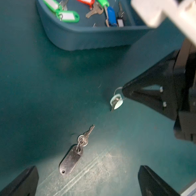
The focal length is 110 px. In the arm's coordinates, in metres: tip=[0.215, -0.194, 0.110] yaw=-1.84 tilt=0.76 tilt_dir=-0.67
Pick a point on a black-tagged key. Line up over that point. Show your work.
Black-tagged key: at (71, 159)
Spot straight below the gripper: (68, 148)
Error right in the picture ≈ 0.007 m
Error up in the picture ≈ -0.017 m
Picture right, in the arm's axes = (cos(yaw), sin(yaw)) = (cos(-1.84), sin(-1.84)) = (-0.266, -0.964)
Picture up, in the arm's axes = (-sin(yaw), cos(yaw)) = (0.964, -0.266)
Move = error right × picture right + error up × picture up = 0.007 × (-0.266, -0.964) + (-0.017) × (0.964, -0.266) = (-0.018, -0.002) m
New position = tip + move = (0.215, -0.194) + (-0.018, -0.002) = (0.197, -0.196) m
Distance to move = √((-0.018)² + (-0.002)²) = 0.018 m
Already lined up (within 0.02 m)? 0.018 < 0.02, so yes
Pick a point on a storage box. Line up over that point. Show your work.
Storage box: at (85, 37)
Spot straight below the gripper: (68, 148)
Error right in the picture ≈ 0.012 m
Error up in the picture ≈ 0.156 m
Picture right, in the arm's axes = (cos(yaw), sin(yaw)) = (cos(-1.84), sin(-1.84)) = (-0.266, -0.964)
Picture up, in the arm's axes = (-sin(yaw), cos(yaw)) = (0.964, -0.266)
Move = error right × picture right + error up × picture up = 0.012 × (-0.266, -0.964) + 0.156 × (0.964, -0.266) = (0.147, -0.053) m
New position = tip + move = (0.215, -0.194) + (0.147, -0.053) = (0.362, -0.247) m
Distance to move = √(0.147² + (-0.053)²) = 0.156 m
Already lined up (within 0.02 m)? 0.156 ≥ 0.02, so no
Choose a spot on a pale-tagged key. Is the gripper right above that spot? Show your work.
Pale-tagged key: at (116, 101)
Spot straight below the gripper: (68, 148)
Error right in the picture ≈ 0.086 m
Error up in the picture ≈ 0.075 m
Picture right, in the arm's axes = (cos(yaw), sin(yaw)) = (cos(-1.84), sin(-1.84)) = (-0.266, -0.964)
Picture up, in the arm's axes = (-sin(yaw), cos(yaw)) = (0.964, -0.266)
Move = error right × picture right + error up × picture up = 0.086 × (-0.266, -0.964) + 0.075 × (0.964, -0.266) = (0.049, -0.103) m
New position = tip + move = (0.215, -0.194) + (0.049, -0.103) = (0.264, -0.297) m
Distance to move = √(0.049² + (-0.103)²) = 0.114 m
Lined up (within 0.02 m)? 0.114 ≥ 0.02, so no
